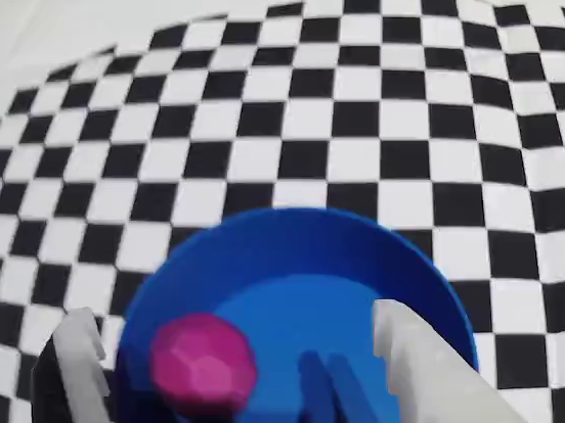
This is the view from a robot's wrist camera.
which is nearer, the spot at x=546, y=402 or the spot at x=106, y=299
spot at x=546, y=402
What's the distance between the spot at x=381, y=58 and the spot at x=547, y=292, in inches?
5.1
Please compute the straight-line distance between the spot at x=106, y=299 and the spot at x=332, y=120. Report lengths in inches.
4.6
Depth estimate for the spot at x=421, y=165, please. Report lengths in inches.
8.4
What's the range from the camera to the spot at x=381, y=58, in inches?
9.7
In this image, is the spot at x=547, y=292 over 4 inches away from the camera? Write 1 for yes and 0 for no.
1
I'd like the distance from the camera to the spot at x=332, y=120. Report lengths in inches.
9.1
